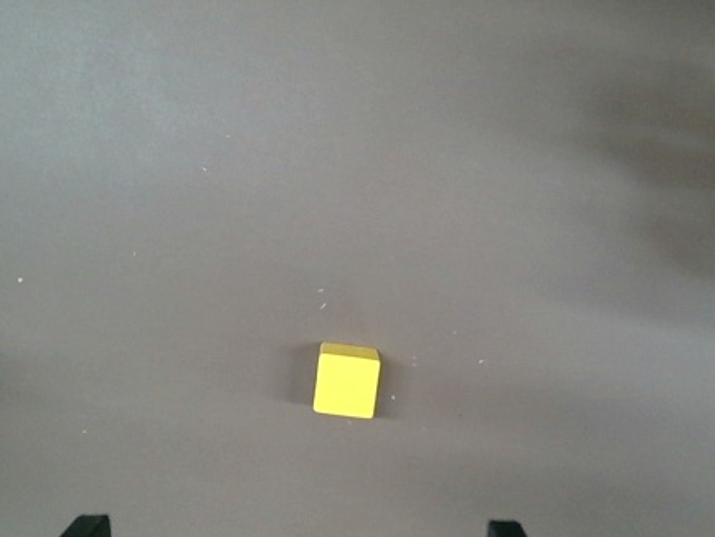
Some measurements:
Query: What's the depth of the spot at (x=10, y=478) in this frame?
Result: Roughly 578 mm from the viewpoint.
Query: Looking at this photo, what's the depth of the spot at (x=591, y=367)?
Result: The depth is 569 mm.
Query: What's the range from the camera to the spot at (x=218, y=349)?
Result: 567 mm or so.
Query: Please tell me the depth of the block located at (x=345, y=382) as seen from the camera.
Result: Close to 521 mm.
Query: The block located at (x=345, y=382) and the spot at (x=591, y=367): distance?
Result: Around 224 mm.
